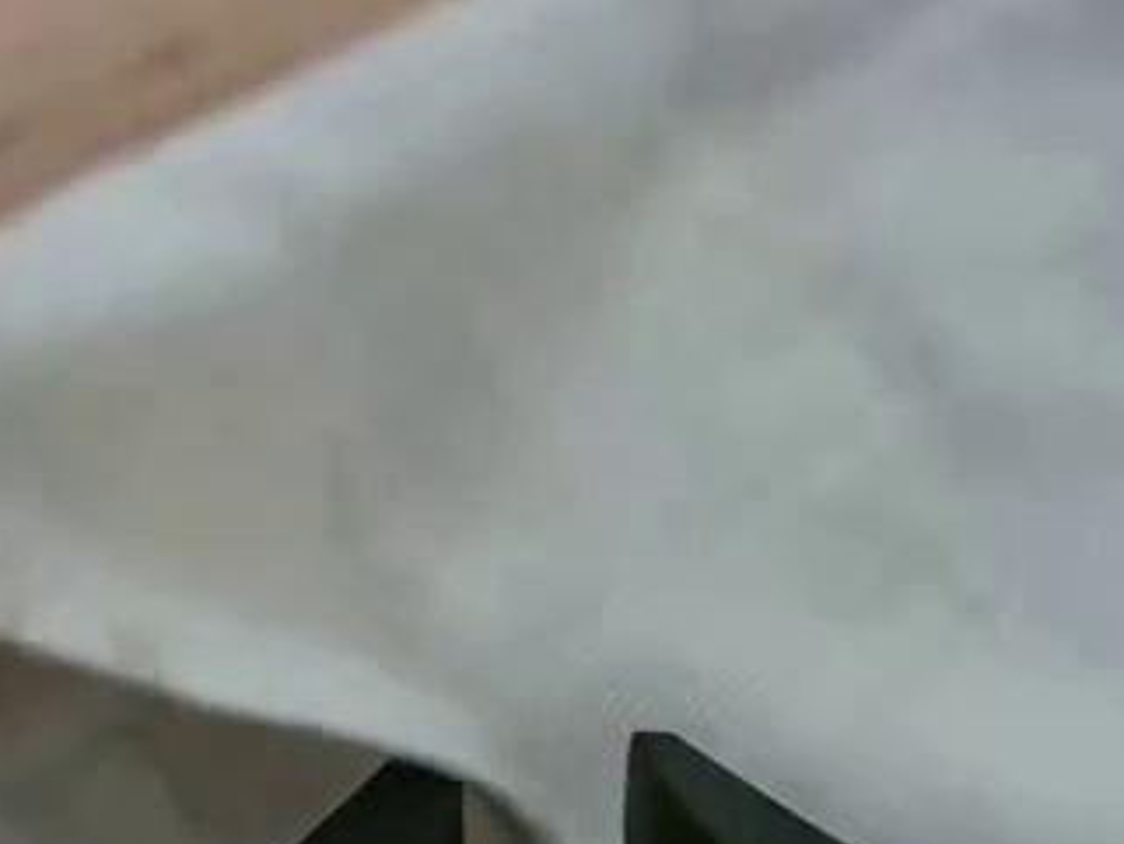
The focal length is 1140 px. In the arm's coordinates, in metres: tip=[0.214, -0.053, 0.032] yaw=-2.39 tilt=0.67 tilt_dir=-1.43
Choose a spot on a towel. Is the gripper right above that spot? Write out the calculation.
Towel: at (512, 800)
Where the gripper would land: (402, 783)
Gap right in the image ≈ 0.015 m
Gap up in the image ≈ -0.002 m
Image right, in the arm's axes = (cos(yaw), sin(yaw)) = (cos(-2.39), sin(-2.39)) = (-0.731, -0.683)
Image up, in the arm's axes = (-sin(yaw), cos(yaw)) = (0.683, -0.731)
Move = gap right × image right + gap up × image up = 0.015 × (-0.731, -0.683) + (-0.002) × (0.683, -0.731) = (-0.012, -0.009) m
New position = tip + move = (0.214, -0.053) + (-0.012, -0.009) = (0.202, -0.062) m
Distance to move = √((-0.012)² + (-0.009)²) = 0.015 m
Lined up (within 0.02 m)? 0.015 < 0.02, so yes
